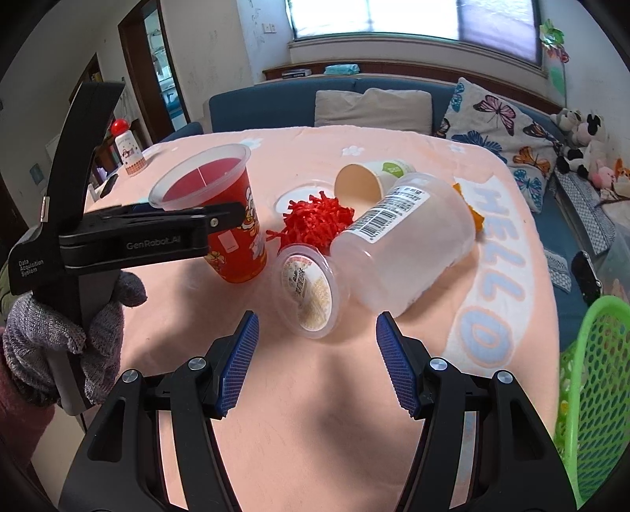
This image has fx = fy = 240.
How far into the scene is the spot at pixel [154, 175], counting from the camera, in m? Digits only.
0.510
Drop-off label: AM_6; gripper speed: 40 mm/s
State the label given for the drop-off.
The drop-off label is AM_6.
Which of these is closer to the viewer: the spot at [309, 290] or the paper cup at [370, 179]?
spot at [309, 290]
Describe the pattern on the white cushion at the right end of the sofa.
Colourful butterflies
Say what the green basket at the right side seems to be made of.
The green basket seems to be made of plastic.
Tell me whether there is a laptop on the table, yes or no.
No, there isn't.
